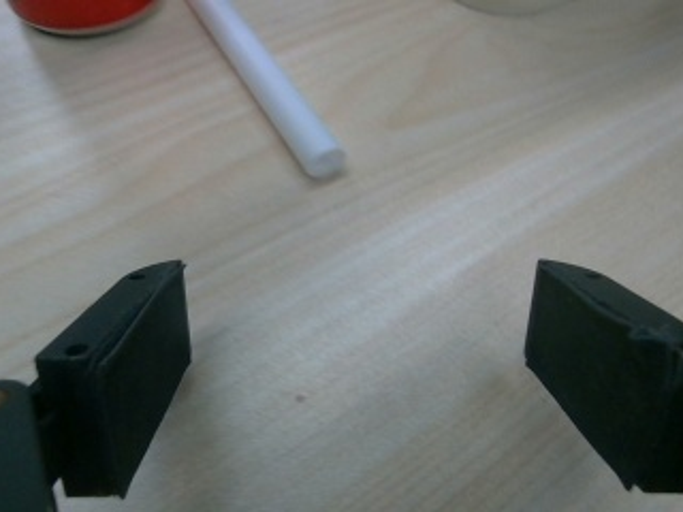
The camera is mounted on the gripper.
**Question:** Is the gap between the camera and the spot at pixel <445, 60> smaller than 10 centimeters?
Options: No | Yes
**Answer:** No

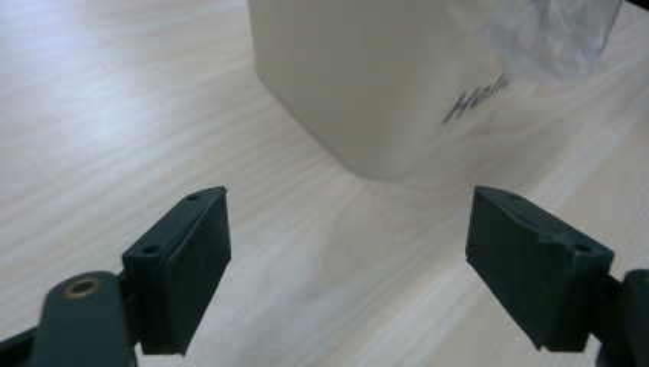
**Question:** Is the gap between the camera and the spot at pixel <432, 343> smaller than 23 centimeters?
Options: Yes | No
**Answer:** Yes

